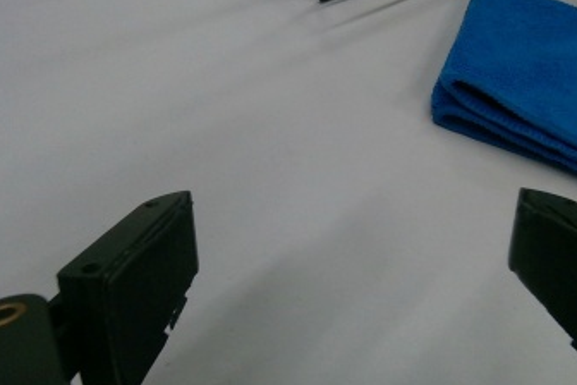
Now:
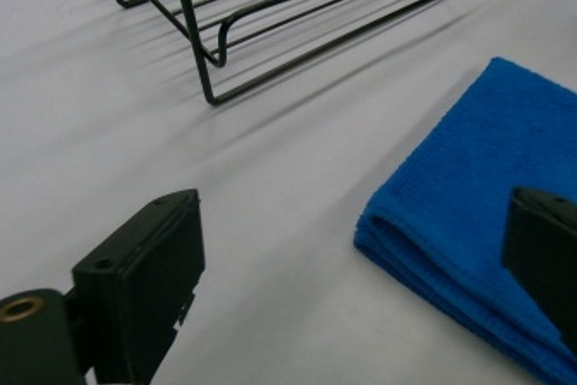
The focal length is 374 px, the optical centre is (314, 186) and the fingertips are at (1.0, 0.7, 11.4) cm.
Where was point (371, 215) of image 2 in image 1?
[451, 82]
